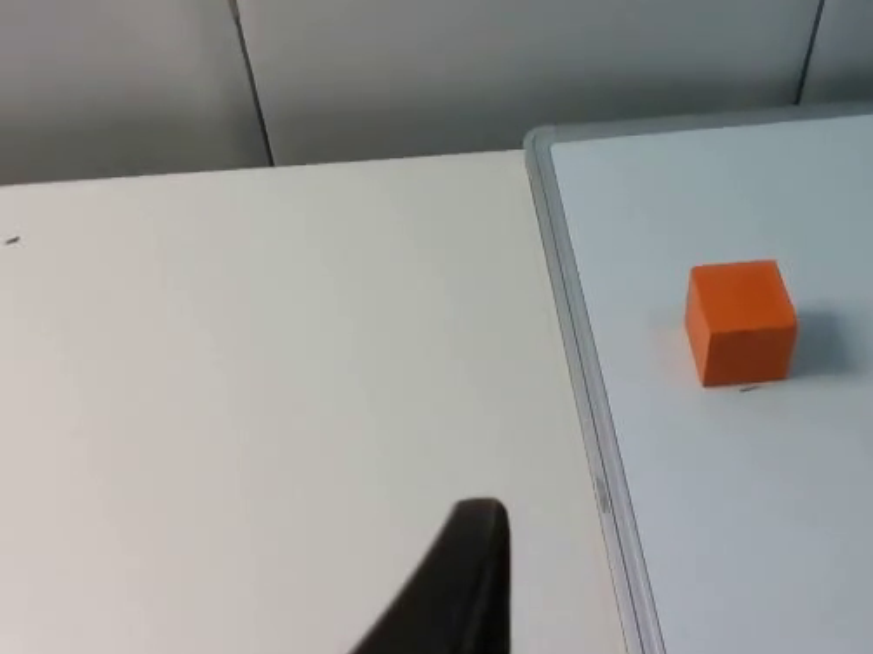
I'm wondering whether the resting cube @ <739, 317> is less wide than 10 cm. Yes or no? yes
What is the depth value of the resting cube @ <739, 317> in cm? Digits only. 57.7
